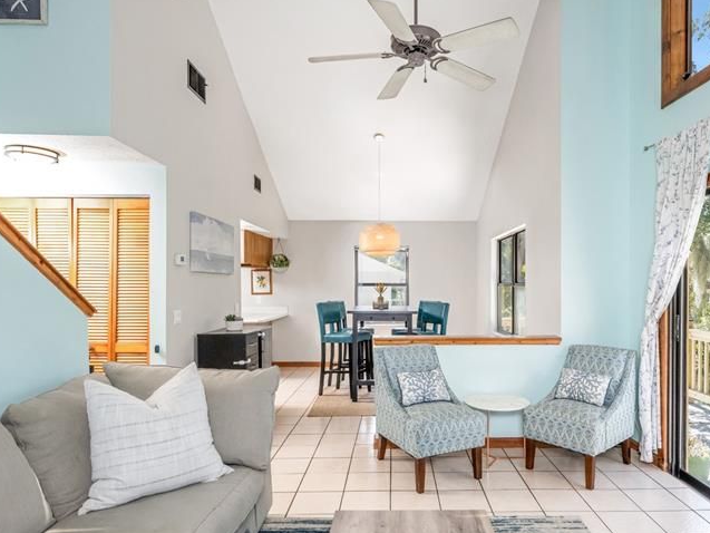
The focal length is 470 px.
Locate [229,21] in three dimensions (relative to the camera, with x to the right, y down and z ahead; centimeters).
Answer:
(-121, -230, 463)

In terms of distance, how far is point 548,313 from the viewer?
404 cm

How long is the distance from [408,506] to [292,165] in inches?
193

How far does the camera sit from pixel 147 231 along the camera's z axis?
3.61 metres

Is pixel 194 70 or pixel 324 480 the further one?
pixel 194 70

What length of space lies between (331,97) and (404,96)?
80cm

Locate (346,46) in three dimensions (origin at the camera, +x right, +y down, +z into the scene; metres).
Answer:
(-0.10, -2.14, 4.82)

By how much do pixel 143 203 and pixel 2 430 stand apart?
2.28 meters

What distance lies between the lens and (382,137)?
5.92 metres

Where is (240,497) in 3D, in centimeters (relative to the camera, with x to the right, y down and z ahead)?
(-49, 99, 192)

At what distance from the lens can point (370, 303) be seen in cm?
813

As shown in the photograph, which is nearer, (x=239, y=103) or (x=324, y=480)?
(x=324, y=480)

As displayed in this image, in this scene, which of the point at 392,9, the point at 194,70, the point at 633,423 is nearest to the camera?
the point at 392,9

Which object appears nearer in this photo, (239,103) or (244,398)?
(244,398)

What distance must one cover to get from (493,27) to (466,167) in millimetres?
3693

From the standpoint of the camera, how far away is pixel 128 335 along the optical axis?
11.8ft

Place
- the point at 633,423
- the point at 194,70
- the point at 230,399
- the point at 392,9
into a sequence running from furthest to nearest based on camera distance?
1. the point at 194,70
2. the point at 633,423
3. the point at 392,9
4. the point at 230,399

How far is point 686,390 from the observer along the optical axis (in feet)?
10.9

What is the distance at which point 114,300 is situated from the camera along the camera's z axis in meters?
3.59

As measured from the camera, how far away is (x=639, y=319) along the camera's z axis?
11.9 feet

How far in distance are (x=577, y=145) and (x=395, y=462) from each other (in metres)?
2.86

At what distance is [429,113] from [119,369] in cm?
440

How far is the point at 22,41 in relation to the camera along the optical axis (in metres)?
2.80
